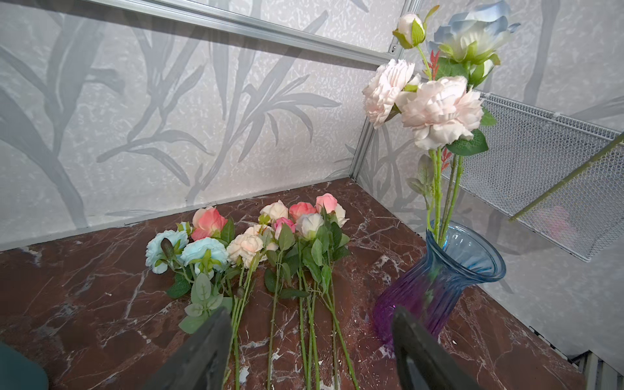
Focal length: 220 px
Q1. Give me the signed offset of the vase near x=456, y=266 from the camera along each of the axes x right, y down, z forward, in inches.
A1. [7.0, 3.2, 10.5]

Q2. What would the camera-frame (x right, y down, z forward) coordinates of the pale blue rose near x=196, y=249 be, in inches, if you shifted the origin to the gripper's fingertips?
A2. [-8.2, 1.7, 12.0]

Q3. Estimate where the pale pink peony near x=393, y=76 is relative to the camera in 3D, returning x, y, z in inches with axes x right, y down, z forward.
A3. [3.6, -4.8, 9.6]

